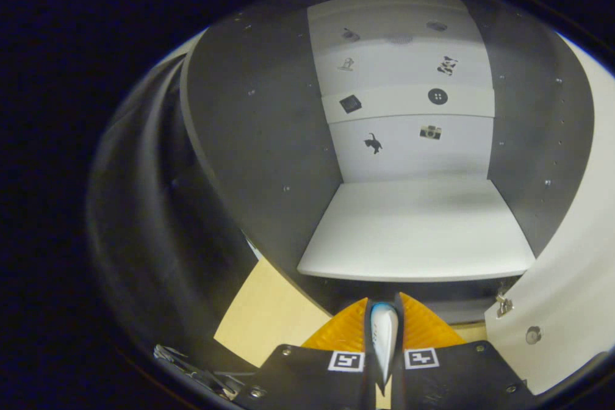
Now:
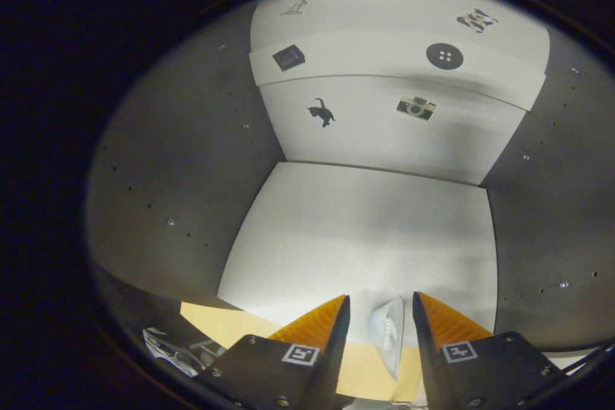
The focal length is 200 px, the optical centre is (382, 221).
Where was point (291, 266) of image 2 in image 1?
[369, 232]
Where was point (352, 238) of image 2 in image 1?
[410, 212]
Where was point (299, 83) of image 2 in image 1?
[358, 122]
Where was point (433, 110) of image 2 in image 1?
[440, 132]
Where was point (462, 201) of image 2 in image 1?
[476, 187]
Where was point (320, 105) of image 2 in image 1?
[372, 138]
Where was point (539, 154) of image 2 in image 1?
[506, 137]
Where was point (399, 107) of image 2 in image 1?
[421, 134]
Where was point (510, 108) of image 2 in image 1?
[483, 119]
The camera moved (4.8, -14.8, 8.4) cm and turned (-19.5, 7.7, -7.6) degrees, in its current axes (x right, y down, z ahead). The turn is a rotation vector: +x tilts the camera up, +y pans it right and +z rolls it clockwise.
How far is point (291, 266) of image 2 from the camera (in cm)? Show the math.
Match in image 1: (369, 232)
Lens distortion: too large to triangulate
Depth ~ 20.8 cm
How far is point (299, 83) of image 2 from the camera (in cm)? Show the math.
Match in image 1: (358, 122)
Lens distortion: too large to triangulate
Depth ~ 17.4 cm
